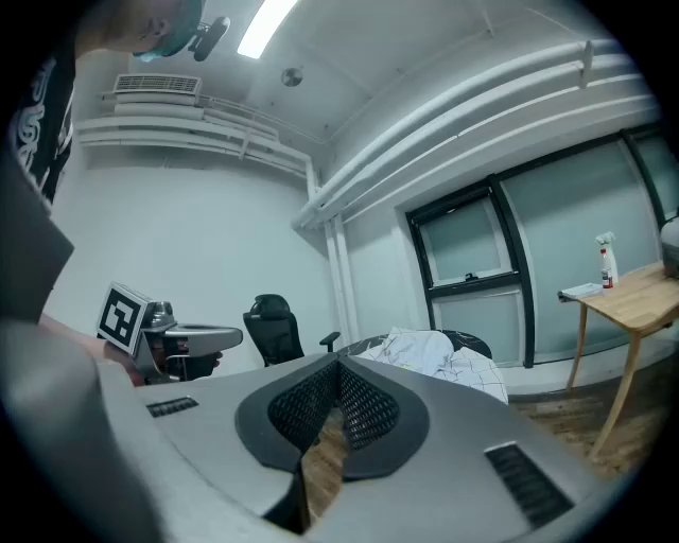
Between point (307, 278) and the tablecloth at (440, 355), which is further from where the shot was taken? Point (307, 278)
So how far away from us is point (199, 212) in this picture? Give it in m. 1.25 metres
Roughly how far is the tablecloth at (440, 355) from point (435, 186) in the actual scene? Give it in m. 1.29 metres
